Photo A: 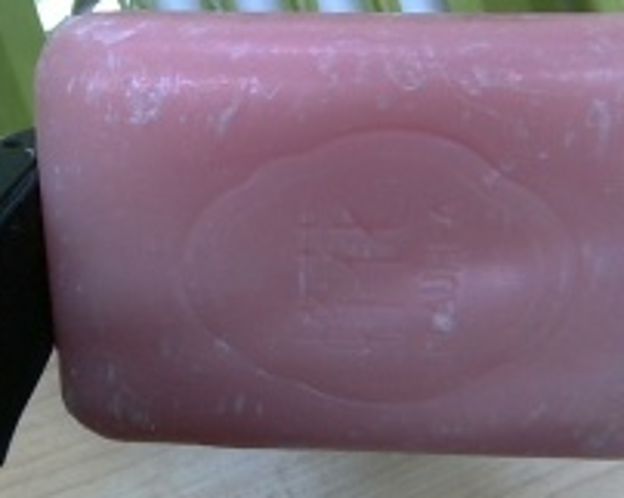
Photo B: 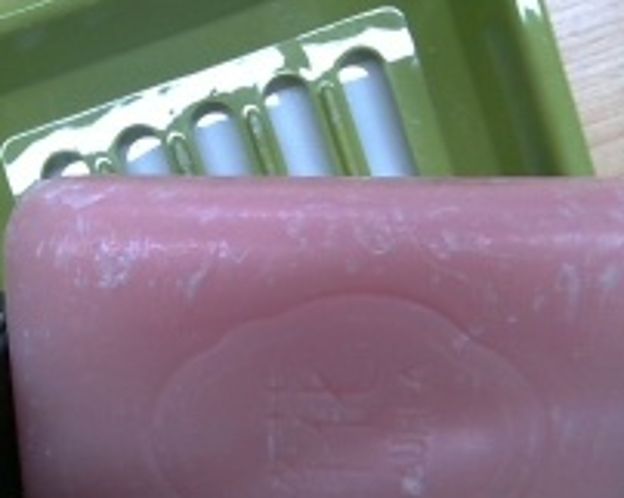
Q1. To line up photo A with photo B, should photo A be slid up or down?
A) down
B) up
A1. A) down

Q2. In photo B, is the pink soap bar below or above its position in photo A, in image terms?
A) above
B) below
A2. B) below

